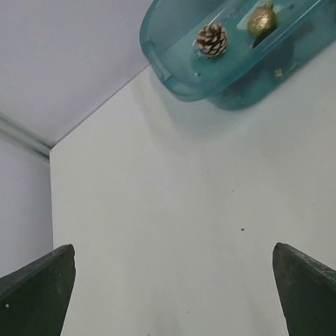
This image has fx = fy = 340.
Check whether the width of the pine cone at [211, 39] is under 20 mm. True or false?
Answer: false
Quick one: depth of the pine cone at [211, 39], in mm?
Answer: 462
